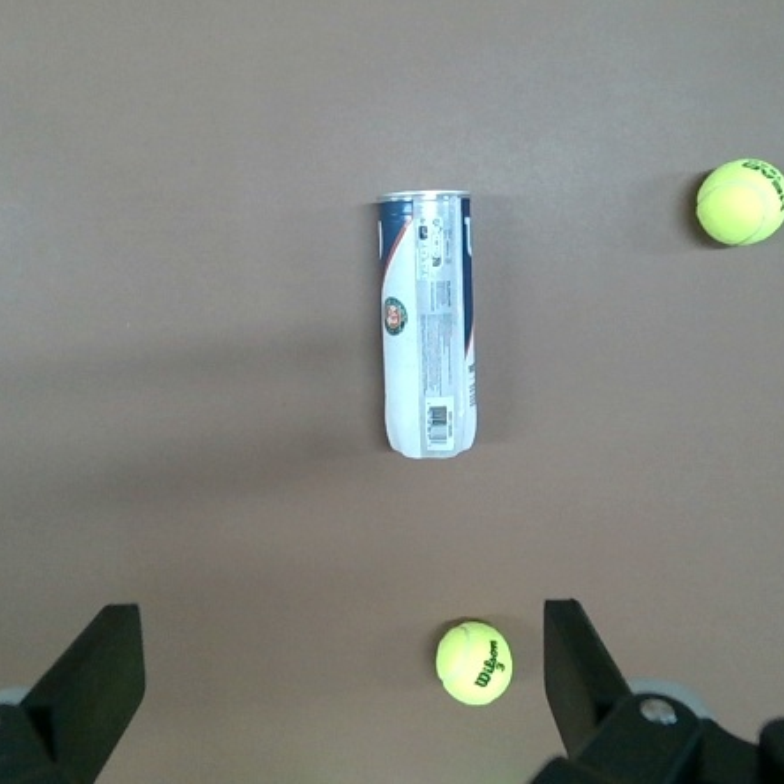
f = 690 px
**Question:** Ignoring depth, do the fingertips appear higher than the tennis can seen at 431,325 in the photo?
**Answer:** No.

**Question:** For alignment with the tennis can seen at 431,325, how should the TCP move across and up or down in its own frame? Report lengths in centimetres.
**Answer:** 4.7 cm right, 4.6 cm up.

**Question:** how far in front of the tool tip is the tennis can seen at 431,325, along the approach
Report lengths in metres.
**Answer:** Approx. 0.369 m.

